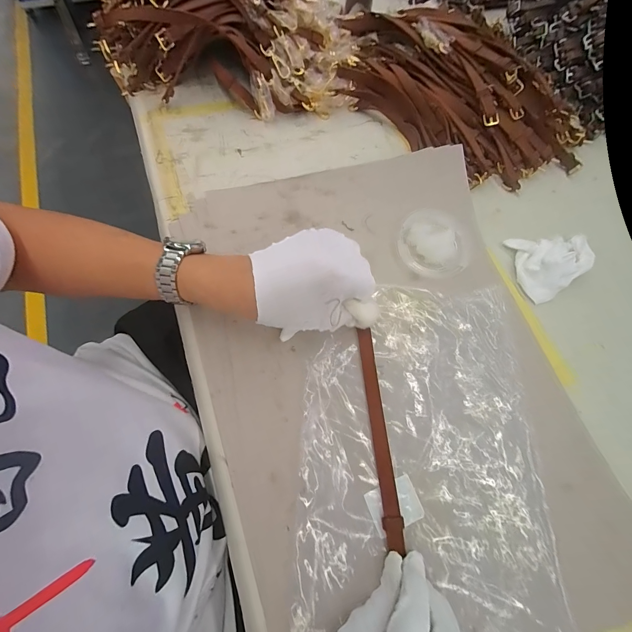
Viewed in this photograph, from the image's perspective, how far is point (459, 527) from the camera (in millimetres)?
307

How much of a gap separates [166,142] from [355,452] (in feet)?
1.645

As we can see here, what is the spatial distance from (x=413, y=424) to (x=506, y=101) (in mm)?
526

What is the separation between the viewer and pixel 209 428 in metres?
0.326

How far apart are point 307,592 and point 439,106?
65.3 centimetres

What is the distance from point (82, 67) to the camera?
179.1 cm

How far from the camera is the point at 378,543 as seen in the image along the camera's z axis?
0.298m

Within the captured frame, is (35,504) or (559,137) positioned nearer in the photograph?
(35,504)

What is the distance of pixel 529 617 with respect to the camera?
283mm

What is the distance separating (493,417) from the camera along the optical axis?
354mm

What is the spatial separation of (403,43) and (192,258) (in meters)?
0.565

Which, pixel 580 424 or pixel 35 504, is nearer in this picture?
pixel 35 504

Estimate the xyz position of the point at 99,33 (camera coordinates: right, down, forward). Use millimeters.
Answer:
(-327, -426, 478)

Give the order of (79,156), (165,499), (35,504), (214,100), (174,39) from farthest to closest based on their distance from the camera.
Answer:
(79,156), (214,100), (174,39), (165,499), (35,504)

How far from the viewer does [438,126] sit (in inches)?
20.08

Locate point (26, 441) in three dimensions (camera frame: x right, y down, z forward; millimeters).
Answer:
(-167, 72, 183)

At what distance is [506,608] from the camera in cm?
28.5

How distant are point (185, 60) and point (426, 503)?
2.273 feet

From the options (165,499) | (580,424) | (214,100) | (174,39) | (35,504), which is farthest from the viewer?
(214,100)

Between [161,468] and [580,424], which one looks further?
[580,424]

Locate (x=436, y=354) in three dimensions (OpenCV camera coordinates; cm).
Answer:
(14.2, 4.5, 37.4)

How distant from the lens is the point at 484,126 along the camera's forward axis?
1.612 ft

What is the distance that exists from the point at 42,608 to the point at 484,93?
723 millimetres
